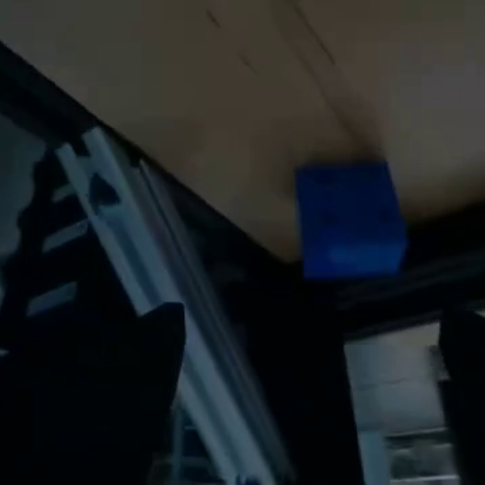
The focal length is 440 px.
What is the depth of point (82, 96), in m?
0.11
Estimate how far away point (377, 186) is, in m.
0.14
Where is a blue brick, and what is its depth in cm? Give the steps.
Location: (353, 222)
Edges: (347, 165), (356, 276)
Size in the image = √((356 - 347)² + (276 - 165)²) = 111 px
Physical size ≈ 3.6 cm
Distance from the camera = focal length × physical size / size in the image = 440 × 3.6 / 111 = 14.3 cm
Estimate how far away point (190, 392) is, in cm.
14.6
